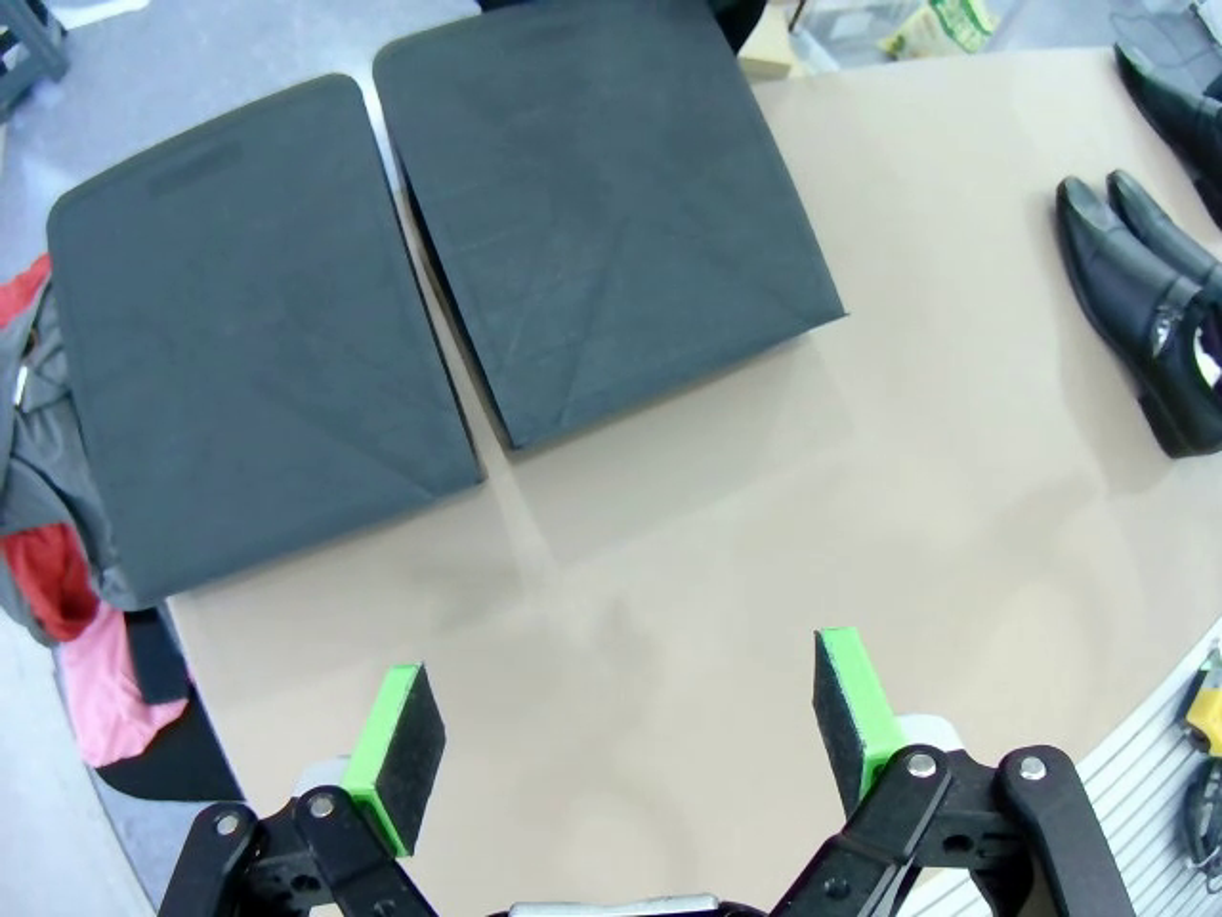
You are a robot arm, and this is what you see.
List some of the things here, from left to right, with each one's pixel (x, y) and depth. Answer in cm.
1. pink cloth: [111, 721]; 73.5 cm
2. black leather shoe: [1138, 211]; 48.7 cm
3. black leather shoe: [1150, 316]; 43.9 cm

